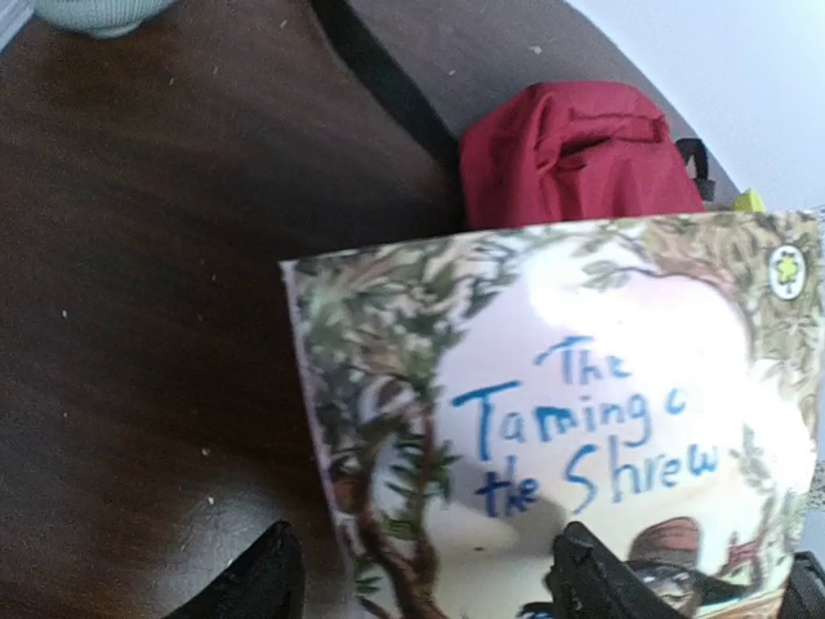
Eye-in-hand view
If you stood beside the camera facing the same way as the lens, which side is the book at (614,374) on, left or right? Right.
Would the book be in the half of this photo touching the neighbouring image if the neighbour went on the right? Yes.
